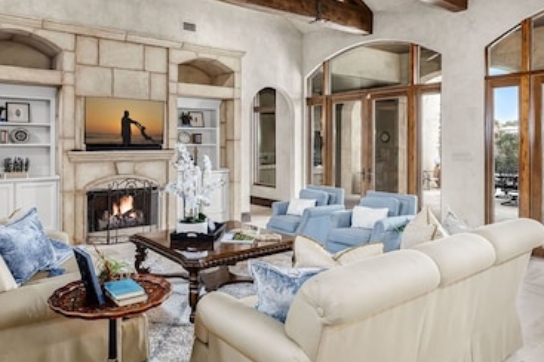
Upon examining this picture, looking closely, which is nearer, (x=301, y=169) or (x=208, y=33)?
(x=208, y=33)

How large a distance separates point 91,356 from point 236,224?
245cm

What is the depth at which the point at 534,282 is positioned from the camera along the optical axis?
16.1ft

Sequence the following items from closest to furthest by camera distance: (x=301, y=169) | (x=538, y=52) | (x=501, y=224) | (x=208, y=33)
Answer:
(x=501, y=224) < (x=538, y=52) < (x=208, y=33) < (x=301, y=169)

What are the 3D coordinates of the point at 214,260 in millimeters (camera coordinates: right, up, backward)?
(-472, -632, -3813)

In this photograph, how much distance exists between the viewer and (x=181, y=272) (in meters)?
4.71

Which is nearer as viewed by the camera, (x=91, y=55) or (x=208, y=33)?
(x=91, y=55)

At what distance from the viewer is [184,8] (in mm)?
7225

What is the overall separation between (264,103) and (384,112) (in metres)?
3.18

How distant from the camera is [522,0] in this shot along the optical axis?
567 cm

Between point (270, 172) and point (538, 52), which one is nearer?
point (538, 52)

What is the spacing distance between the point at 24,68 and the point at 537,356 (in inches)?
248

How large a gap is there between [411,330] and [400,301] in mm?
263

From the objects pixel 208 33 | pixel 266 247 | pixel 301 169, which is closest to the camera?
pixel 266 247

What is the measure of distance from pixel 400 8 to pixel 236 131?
133 inches

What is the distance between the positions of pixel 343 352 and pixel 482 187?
506cm

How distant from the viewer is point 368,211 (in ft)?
17.5

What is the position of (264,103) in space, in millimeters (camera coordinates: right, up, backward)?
(-170, 1748, -10118)

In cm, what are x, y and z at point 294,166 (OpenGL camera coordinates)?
(43, 30, -912)

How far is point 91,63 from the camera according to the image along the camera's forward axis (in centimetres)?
635

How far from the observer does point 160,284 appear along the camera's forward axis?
258 centimetres

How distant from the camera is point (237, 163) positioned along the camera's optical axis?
811cm

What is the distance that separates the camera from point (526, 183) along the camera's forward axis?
5.95 meters
